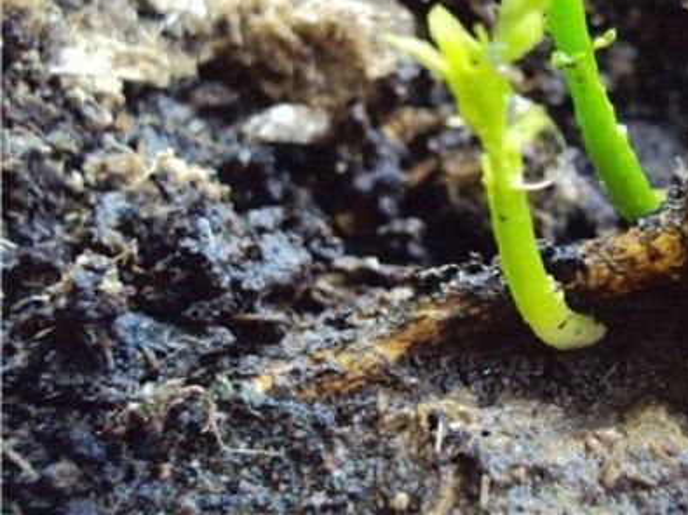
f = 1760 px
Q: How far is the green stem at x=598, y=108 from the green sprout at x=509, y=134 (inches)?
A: roughly 1.1 inches
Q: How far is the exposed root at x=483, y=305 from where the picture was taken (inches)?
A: roughly 7.3 inches
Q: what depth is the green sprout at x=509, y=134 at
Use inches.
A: roughly 6.3 inches
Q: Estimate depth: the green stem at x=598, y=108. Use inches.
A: roughly 7.4 inches
